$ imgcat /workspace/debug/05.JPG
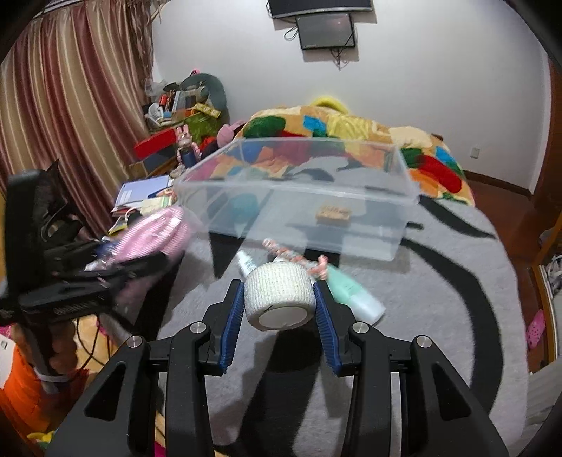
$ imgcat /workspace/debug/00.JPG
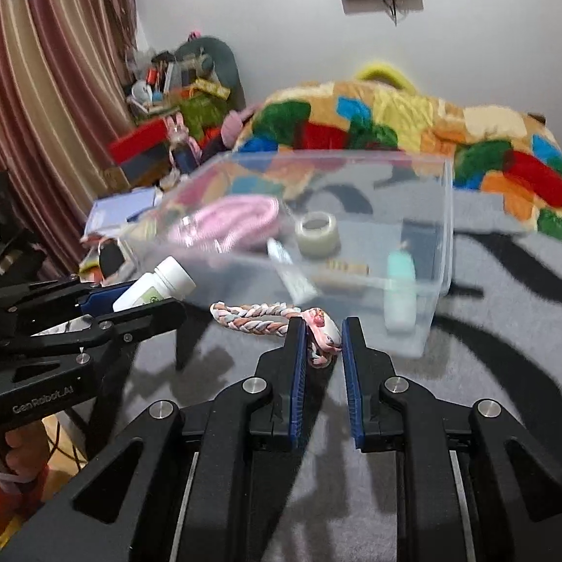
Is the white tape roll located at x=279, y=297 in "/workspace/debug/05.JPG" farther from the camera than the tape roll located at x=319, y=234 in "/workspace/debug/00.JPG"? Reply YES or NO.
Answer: NO
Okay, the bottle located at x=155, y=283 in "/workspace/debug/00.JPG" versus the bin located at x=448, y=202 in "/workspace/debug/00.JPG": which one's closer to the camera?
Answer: bottle
